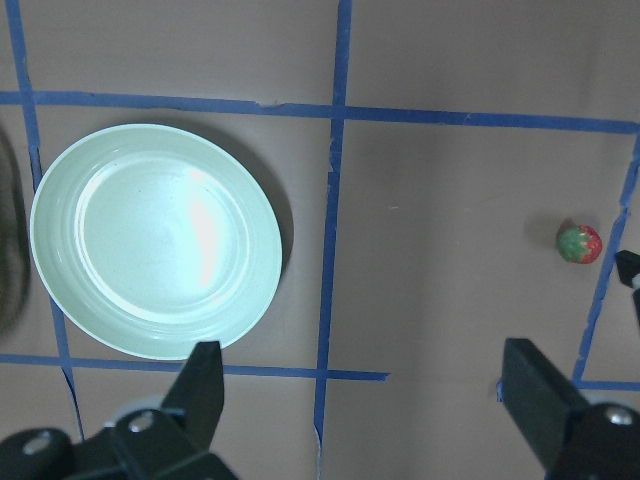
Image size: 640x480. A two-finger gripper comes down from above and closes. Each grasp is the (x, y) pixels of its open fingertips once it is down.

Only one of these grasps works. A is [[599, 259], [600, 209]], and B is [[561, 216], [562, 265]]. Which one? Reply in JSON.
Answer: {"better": "B", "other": "slips"}

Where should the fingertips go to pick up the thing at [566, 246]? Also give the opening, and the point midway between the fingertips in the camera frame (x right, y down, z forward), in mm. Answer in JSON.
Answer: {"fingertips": [[550, 265], [594, 213]], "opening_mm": 53, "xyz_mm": [199, 1, 381]}

